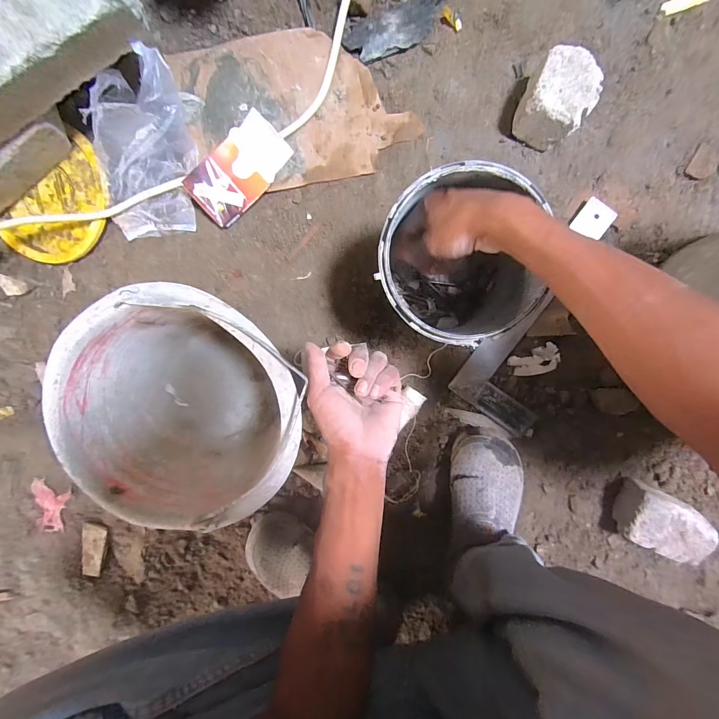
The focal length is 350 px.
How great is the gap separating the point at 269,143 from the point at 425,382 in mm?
383

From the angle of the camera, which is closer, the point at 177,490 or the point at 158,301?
the point at 158,301

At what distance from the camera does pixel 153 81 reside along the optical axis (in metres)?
0.38

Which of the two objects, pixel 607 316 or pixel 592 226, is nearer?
pixel 607 316

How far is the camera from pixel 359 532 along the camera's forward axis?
30.7cm

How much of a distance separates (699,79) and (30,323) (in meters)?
0.98

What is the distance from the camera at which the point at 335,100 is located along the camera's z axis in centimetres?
46.1

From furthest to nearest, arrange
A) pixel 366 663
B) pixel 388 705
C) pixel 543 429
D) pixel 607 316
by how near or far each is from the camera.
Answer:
pixel 543 429 → pixel 388 705 → pixel 366 663 → pixel 607 316

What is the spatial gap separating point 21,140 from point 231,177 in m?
0.25

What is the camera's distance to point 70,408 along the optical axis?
36.4cm

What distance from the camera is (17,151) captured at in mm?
428

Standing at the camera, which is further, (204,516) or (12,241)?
(12,241)

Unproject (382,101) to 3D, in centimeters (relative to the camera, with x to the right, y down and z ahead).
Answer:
(3.0, -34.4, 46.3)

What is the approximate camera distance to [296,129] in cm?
46.0

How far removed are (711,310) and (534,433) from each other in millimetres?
333

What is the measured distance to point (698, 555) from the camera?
1.556 feet

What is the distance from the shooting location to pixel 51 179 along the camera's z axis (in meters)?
0.49

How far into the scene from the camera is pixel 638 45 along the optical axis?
0.45 meters

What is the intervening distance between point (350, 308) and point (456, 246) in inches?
8.16

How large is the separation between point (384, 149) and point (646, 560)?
0.71 m

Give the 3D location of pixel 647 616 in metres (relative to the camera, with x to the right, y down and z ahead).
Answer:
(0.176, 0.157, 0.212)

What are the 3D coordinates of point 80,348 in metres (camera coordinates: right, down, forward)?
(-0.279, -0.011, 0.347)

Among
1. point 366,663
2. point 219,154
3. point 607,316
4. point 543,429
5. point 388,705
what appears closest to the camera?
point 607,316
